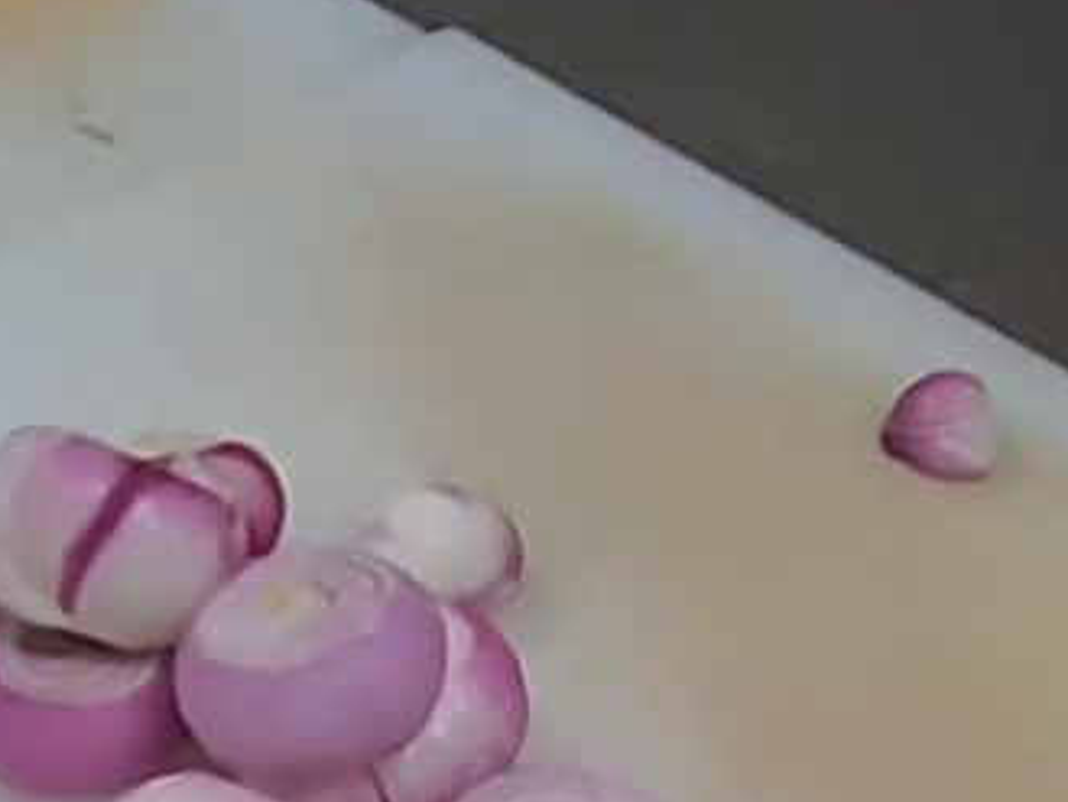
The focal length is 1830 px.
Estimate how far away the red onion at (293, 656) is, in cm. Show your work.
Edge pixels: (173, 671), (447, 671)
Actual size ~ 9.1 cm
Size in pixels = 447 - 173 = 274 px
Depth = focal length * actual size / size in pixels = 1830 * 9.1 / 274 = 60.8 cm
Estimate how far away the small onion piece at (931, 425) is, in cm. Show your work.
Edge pixels: (879, 429), (998, 430)
Actual size ~ 5.3 cm
Size in pixels = sqrt((998 - 879)**2 + (430 - 429)**2) = 119 px
Depth = focal length * actual size / size in pixels = 1830 * 5.3 / 119 = 81.5 cm
